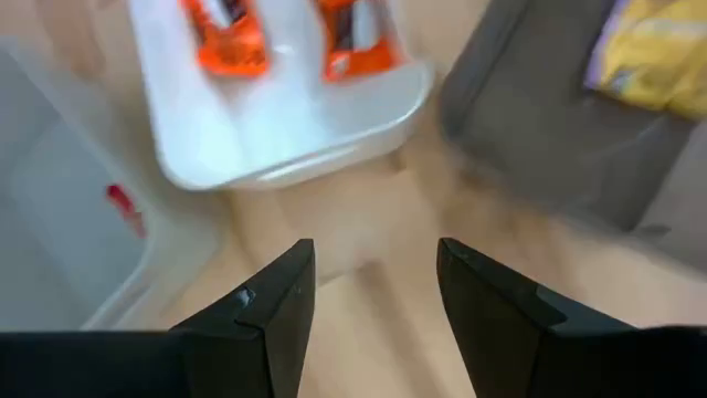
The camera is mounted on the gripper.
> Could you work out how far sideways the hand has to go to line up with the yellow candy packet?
right by 6.1 in
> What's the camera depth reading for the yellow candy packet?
8.0 in
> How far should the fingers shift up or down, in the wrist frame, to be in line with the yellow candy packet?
up by 2.0 in
